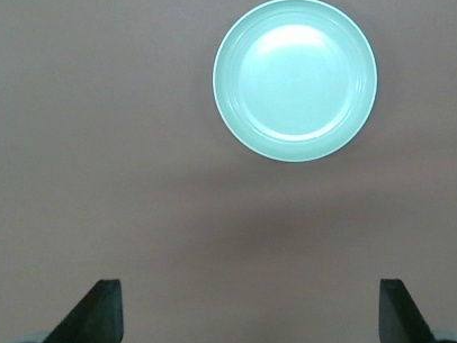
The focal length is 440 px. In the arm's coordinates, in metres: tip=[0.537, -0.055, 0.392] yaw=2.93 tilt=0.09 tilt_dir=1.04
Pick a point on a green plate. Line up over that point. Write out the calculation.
Green plate: pixel (294, 69)
Going straight down, the gripper lands at: (279, 120)
Error right in the picture: about 0.020 m
Error up in the picture: about 0.064 m
Picture right, in the arm's axes = (cos(yaw), sin(yaw)) = (cos(2.93), sin(2.93)) = (-0.978, 0.210)
Picture up, in the arm's axes = (-sin(yaw), cos(yaw)) = (-0.210, -0.978)
Move = error right * picture right + error up * picture up = 0.020 * (-0.978, 0.210) + 0.064 * (-0.210, -0.978) = (-0.033, -0.058) m
Goal = tip + move = (0.537, -0.055) + (-0.033, -0.058) = (0.504, -0.113) m
Length of the move = sqrt((-0.033)^2 + (-0.058)^2) = 0.067 m
Lined up already (within 0.02 m)? 0.067 >= 0.02, so no
